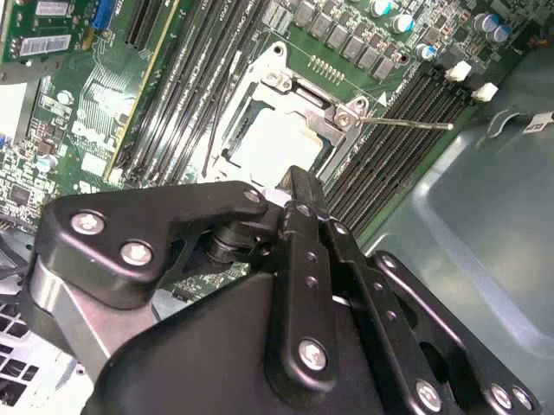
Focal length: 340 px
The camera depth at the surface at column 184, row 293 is 10.7 inches.
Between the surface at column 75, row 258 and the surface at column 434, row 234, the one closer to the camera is the surface at column 75, row 258.
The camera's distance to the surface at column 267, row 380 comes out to 2.4 inches.
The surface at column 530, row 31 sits 7.4 inches from the camera.
